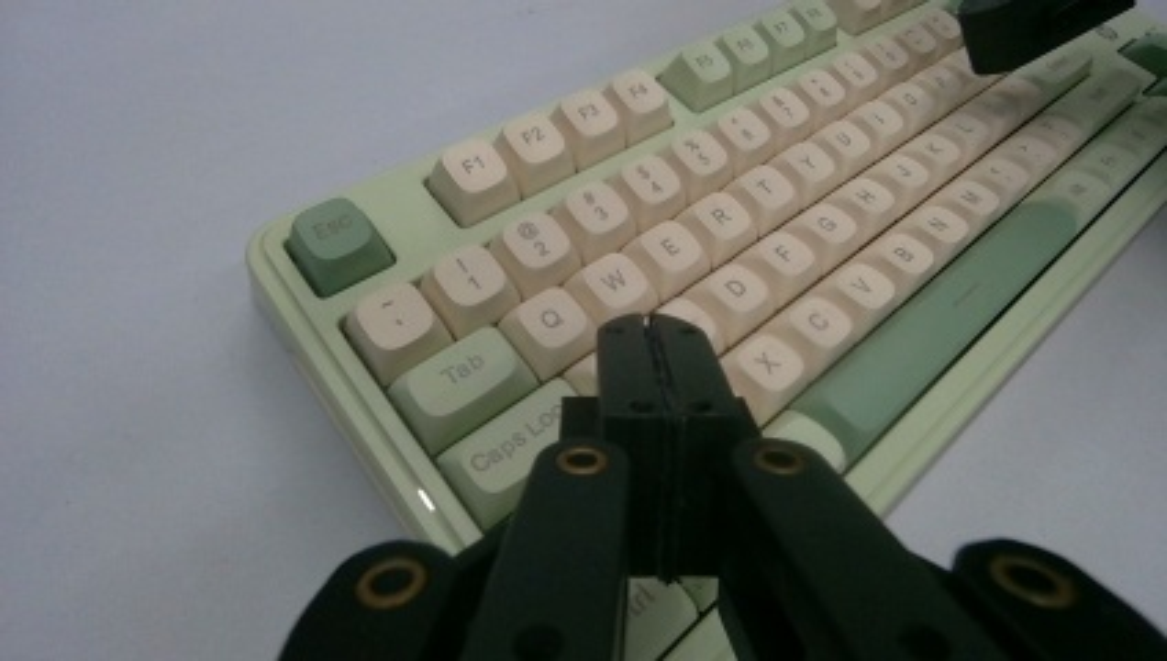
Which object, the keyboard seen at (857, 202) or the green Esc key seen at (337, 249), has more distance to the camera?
the keyboard
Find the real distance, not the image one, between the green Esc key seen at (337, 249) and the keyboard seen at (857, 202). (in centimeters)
about 14 cm
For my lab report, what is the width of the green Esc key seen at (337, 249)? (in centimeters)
about 2 cm
